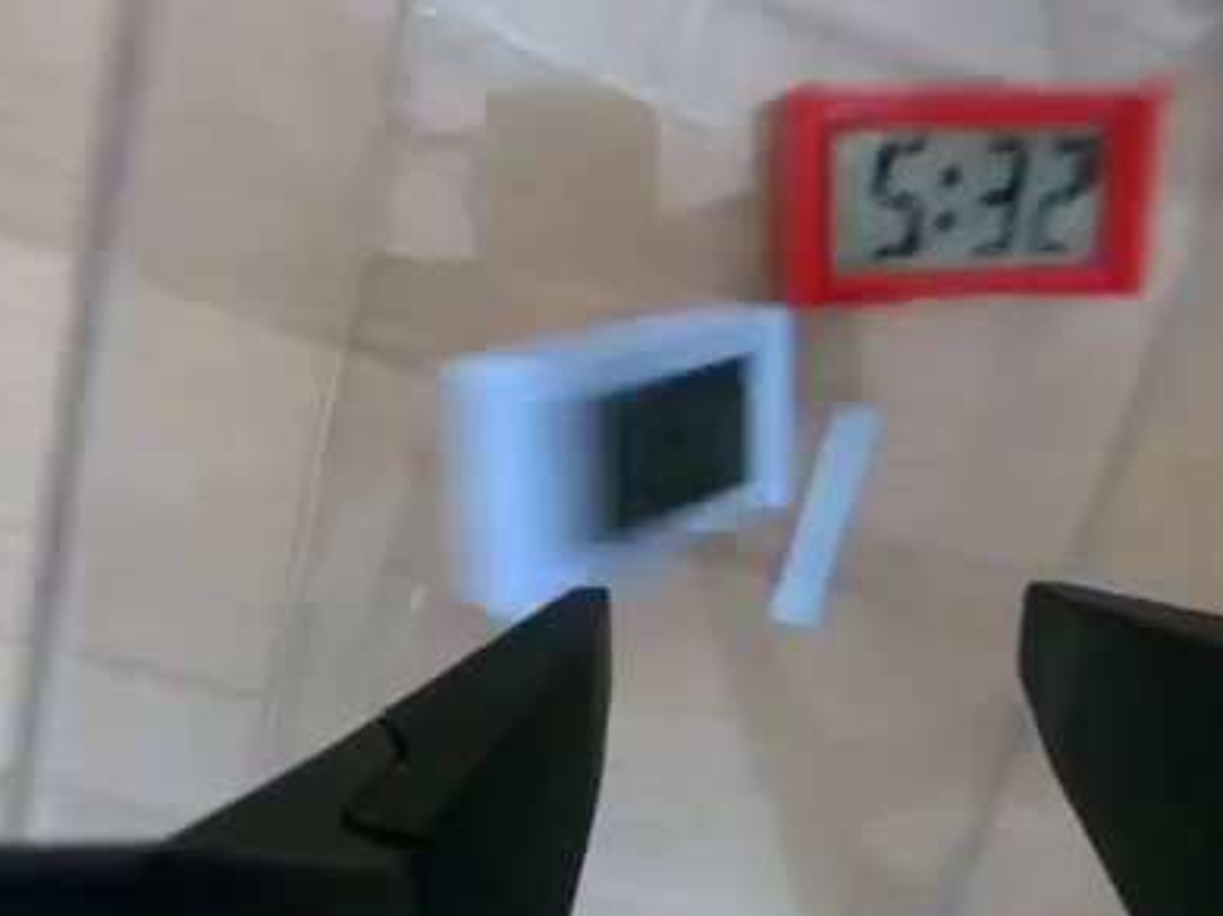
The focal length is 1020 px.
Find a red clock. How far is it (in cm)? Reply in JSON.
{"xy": [964, 192], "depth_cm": 16.9}
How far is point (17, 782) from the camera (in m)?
0.18
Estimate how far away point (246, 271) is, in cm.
16.7
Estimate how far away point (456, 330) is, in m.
0.17
